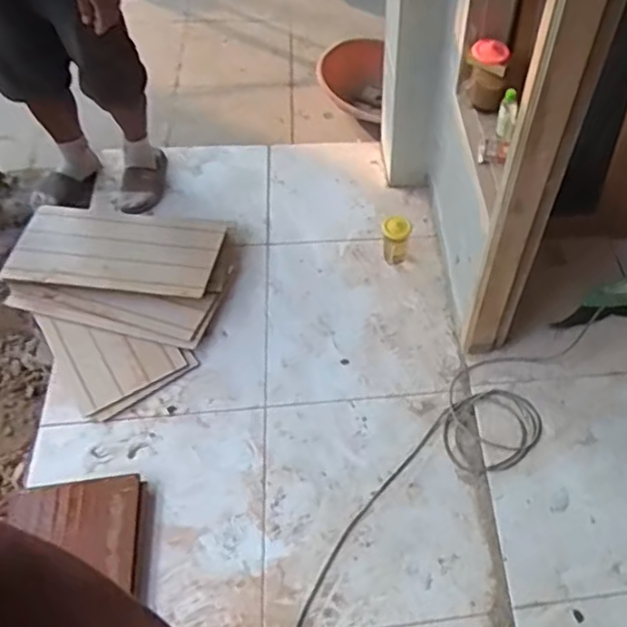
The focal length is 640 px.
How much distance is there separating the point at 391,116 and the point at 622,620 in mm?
1443

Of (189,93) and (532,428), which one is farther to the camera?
(189,93)

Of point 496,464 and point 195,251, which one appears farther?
point 195,251

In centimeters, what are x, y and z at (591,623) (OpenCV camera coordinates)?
(55.8, 62.4, 122.4)

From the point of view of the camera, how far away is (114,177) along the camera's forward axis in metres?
1.955

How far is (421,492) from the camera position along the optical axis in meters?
1.387

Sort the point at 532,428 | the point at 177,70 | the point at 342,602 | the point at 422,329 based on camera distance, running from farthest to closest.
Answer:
the point at 177,70, the point at 422,329, the point at 532,428, the point at 342,602

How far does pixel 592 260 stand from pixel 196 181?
3.736 feet

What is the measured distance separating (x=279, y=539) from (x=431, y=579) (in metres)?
0.324

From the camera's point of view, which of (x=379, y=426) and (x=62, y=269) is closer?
(x=379, y=426)

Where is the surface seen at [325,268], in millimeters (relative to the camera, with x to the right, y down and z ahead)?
(40, -125, 1749)

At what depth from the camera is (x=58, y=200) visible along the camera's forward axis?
1.796m

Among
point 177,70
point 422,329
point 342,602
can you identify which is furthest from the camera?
point 177,70

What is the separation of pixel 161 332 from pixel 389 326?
55.7 centimetres

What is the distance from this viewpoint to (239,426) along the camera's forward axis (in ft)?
4.936

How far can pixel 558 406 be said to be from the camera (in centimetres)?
145.8

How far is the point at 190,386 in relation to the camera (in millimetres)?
1572

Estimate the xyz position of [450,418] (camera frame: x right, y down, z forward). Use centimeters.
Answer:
(32.8, 24.9, 148.2)

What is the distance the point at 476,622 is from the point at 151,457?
767mm

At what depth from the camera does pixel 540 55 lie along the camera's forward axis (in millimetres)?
873

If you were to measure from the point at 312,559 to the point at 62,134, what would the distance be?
1319mm

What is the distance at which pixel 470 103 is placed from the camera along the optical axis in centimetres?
136.2

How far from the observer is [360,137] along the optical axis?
2048mm
